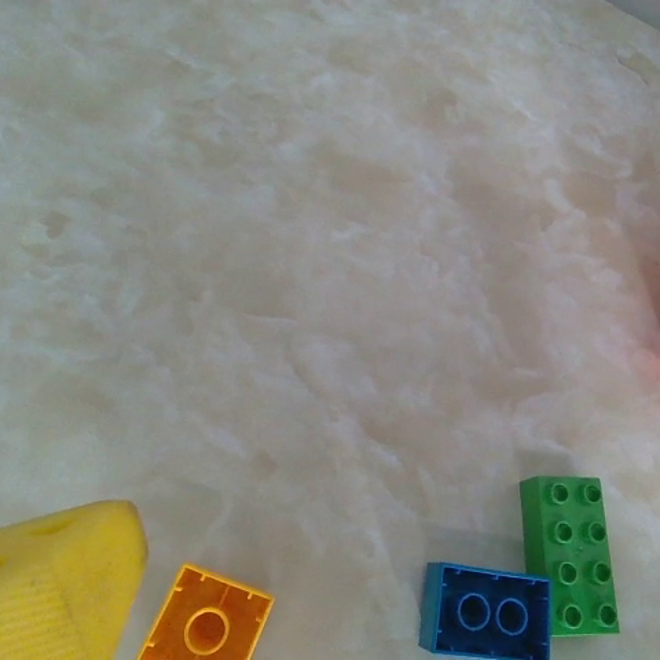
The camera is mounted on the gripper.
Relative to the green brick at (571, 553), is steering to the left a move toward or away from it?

away from

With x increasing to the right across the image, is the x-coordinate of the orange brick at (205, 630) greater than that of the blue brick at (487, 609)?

no

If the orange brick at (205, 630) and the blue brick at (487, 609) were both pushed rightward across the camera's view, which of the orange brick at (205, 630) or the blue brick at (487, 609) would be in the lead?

the blue brick

